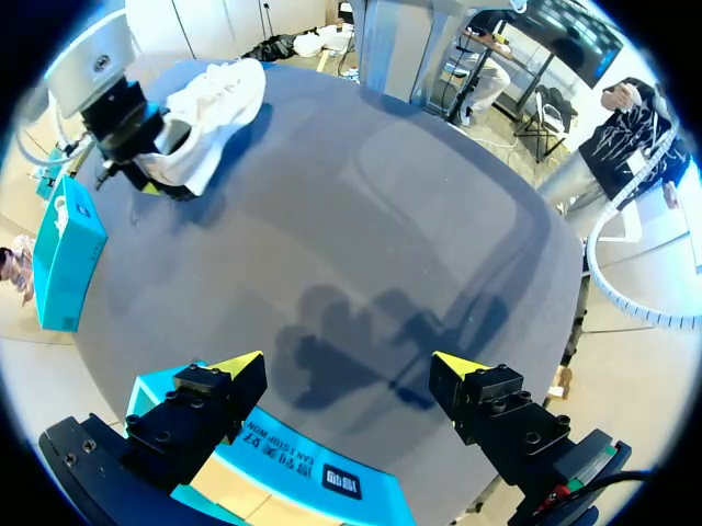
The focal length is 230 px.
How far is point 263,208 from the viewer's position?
342 mm

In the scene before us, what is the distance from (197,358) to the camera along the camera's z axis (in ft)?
0.937

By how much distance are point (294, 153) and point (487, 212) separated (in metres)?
0.363

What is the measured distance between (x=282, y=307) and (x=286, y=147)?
0.281 metres

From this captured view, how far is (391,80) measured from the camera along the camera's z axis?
2.019 ft

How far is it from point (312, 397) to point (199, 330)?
199 mm

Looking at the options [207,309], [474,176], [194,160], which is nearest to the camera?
[194,160]

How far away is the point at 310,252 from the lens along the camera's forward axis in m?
0.330

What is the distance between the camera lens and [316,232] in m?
0.337

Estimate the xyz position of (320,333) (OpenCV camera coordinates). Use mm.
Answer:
(-39, 90, 306)

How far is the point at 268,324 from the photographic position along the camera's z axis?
1.000ft

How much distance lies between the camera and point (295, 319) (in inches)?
12.15

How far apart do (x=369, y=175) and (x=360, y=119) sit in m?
0.144

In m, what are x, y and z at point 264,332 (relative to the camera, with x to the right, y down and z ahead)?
(-0.118, 0.091, 0.302)

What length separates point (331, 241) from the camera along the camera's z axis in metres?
0.335

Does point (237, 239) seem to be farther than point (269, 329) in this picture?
Yes

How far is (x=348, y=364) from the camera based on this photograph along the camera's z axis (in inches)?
11.76

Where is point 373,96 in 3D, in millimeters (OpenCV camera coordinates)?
(54, -380, 412)

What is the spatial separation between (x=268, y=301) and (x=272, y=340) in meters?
0.055

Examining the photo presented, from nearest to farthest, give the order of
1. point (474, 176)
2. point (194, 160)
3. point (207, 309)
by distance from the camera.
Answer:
point (194, 160), point (207, 309), point (474, 176)

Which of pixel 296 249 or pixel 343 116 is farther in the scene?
pixel 343 116

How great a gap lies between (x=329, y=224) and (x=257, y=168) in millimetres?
173

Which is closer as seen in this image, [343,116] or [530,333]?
[530,333]
